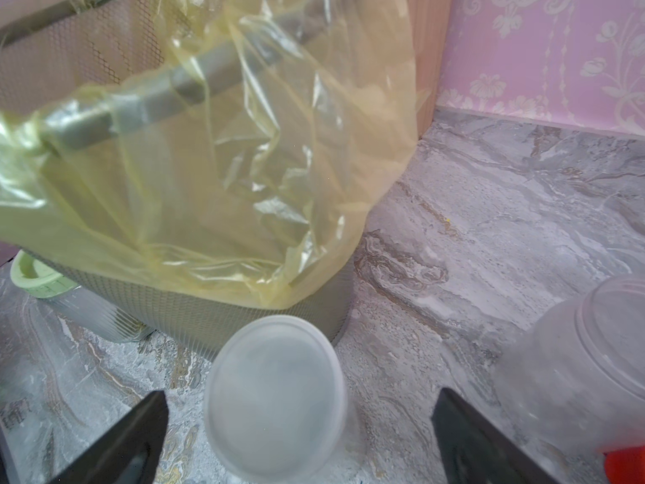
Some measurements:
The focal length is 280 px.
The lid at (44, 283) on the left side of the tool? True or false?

True

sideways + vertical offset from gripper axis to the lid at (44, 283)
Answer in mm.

Left by 209 millimeters / down by 43 millimeters

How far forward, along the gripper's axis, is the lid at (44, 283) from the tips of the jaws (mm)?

131 millimeters

